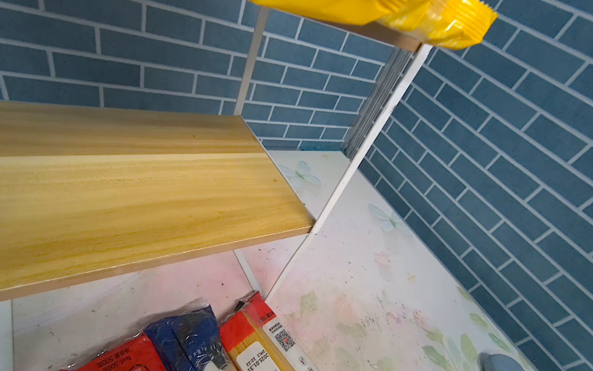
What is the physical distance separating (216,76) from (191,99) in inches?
2.43

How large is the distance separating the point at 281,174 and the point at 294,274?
181mm

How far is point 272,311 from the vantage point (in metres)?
0.371

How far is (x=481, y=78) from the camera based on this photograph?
0.657 m

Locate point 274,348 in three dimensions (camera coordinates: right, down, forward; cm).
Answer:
(-2.7, 18.4, 32.7)

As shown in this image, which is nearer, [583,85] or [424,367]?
[424,367]

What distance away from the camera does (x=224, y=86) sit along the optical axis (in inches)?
23.09

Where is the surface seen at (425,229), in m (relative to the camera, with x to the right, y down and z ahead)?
(0.316, 0.107, 0.742)

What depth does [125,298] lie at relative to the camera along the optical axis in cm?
32.6

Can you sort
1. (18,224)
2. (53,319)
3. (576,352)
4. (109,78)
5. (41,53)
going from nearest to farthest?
(18,224) → (53,319) → (41,53) → (109,78) → (576,352)

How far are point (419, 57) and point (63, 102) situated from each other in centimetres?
51.0

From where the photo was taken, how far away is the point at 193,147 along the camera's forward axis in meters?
0.320

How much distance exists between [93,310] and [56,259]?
6.81 inches

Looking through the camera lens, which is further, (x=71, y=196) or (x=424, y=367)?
(x=424, y=367)

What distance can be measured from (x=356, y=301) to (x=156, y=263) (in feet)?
1.162

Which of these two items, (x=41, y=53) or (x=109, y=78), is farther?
(x=109, y=78)

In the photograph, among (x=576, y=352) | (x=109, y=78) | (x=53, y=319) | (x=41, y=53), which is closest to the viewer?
(x=53, y=319)

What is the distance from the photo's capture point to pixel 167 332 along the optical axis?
11.28 inches

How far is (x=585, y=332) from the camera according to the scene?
529mm

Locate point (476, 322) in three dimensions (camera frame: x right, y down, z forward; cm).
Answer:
(34.1, 24.7, 55.5)

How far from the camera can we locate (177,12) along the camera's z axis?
47.2 cm

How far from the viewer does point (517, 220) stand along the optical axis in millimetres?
607

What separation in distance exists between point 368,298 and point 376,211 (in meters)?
0.255
